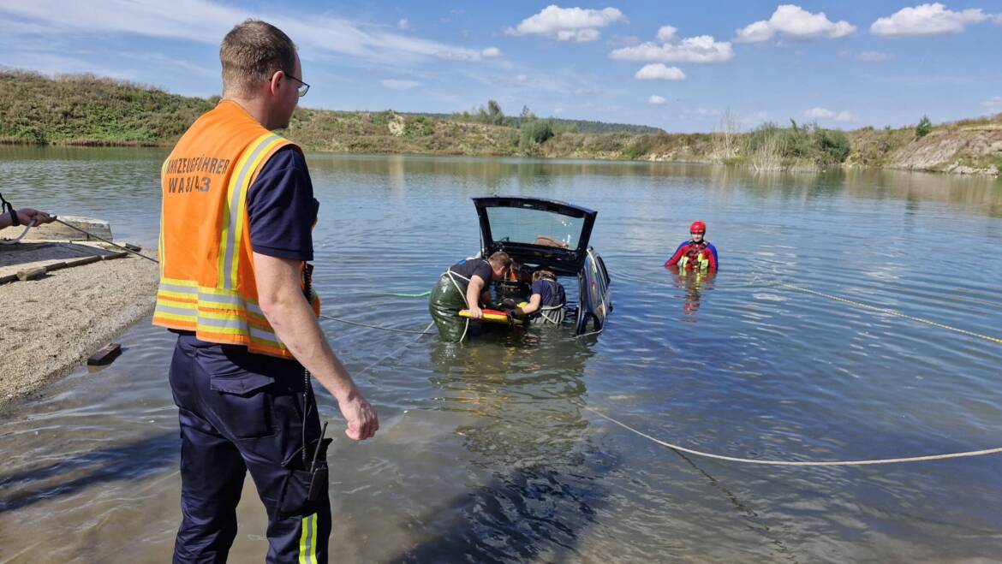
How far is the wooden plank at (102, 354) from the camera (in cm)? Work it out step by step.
Endpoints: (87, 365), (121, 345)
True size ≈ 38.3 cm
Size in the image = √((121 − 87)² + (365 − 345)²) = 39 px
Focal length ≈ 620 px
Distance from the camera = focal length × true size ÷ size in the image = 620 × 38.3 ÷ 39 = 608.9 cm
